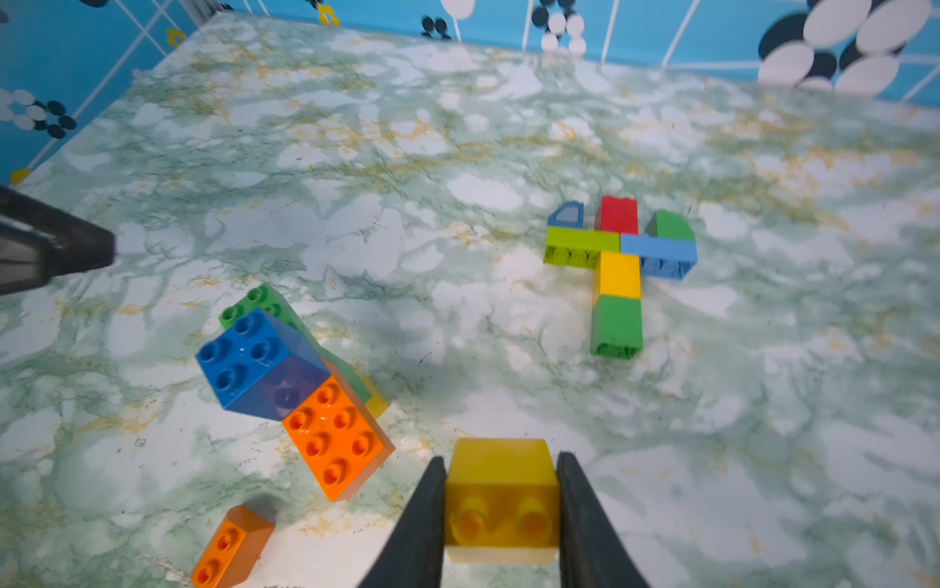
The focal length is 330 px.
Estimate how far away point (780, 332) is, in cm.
27.7
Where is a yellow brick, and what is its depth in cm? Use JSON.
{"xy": [501, 488], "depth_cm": 8.5}
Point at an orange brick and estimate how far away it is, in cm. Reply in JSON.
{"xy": [230, 556], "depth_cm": 19.9}
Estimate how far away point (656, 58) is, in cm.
45.2
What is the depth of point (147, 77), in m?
0.485
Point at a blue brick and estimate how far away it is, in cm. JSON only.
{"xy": [262, 366], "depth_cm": 14.2}
